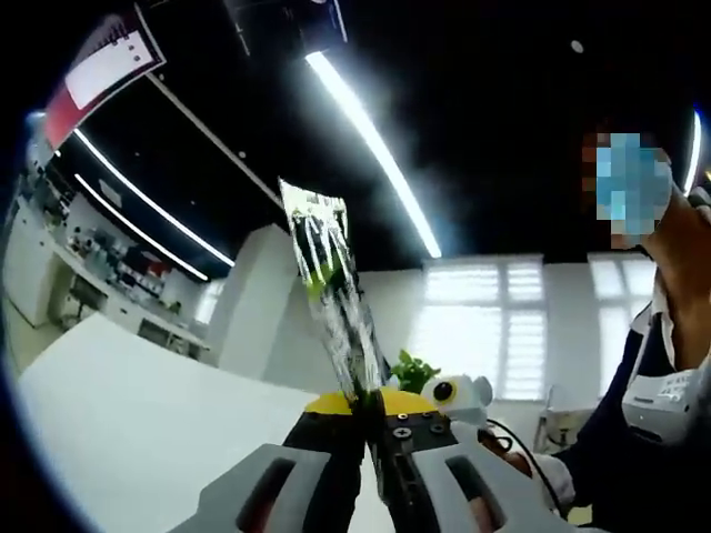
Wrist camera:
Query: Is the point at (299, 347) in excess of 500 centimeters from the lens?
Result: No
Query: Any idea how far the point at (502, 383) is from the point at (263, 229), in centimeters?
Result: Approximately 358.6 centimeters
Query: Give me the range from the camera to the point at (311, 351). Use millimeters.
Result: Approximately 3357 millimeters
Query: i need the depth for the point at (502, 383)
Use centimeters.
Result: Approximately 201.1 centimeters
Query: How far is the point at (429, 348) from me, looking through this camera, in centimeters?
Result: Approximately 261.9 centimeters
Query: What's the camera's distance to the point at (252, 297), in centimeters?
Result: Approximately 266.1 centimeters
